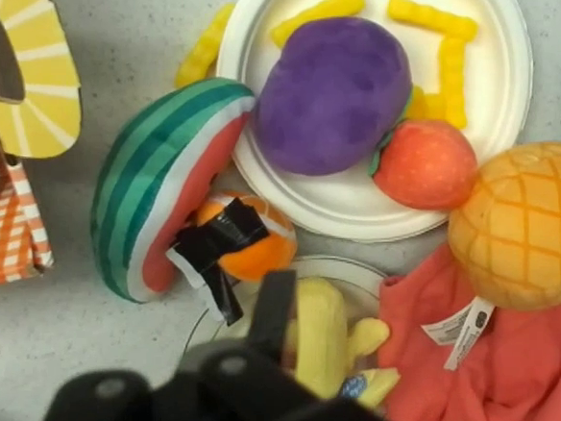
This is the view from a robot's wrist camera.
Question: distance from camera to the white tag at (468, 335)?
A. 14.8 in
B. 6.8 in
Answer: A

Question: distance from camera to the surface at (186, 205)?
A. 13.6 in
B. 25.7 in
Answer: A

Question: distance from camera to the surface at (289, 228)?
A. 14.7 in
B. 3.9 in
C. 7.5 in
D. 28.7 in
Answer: A

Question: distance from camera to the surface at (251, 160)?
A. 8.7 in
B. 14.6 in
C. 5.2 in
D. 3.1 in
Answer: B

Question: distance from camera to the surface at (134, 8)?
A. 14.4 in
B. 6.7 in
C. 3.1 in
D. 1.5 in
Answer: A

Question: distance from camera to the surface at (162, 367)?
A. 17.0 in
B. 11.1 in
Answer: A

